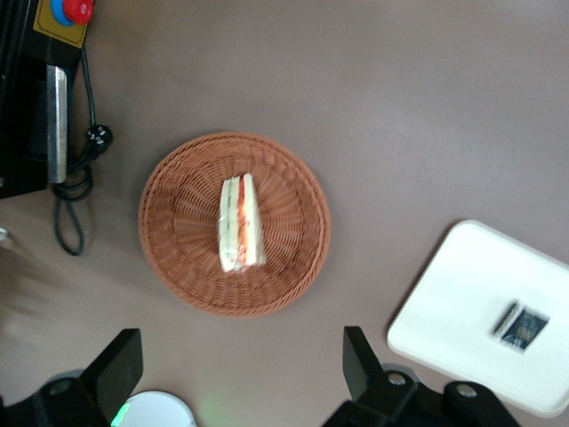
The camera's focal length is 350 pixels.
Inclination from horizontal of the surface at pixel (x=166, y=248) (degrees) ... 51°
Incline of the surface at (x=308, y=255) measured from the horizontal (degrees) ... 61°
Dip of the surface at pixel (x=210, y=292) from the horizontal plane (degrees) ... 45°
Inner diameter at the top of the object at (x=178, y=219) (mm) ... 273 millimetres
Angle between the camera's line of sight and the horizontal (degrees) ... 77°
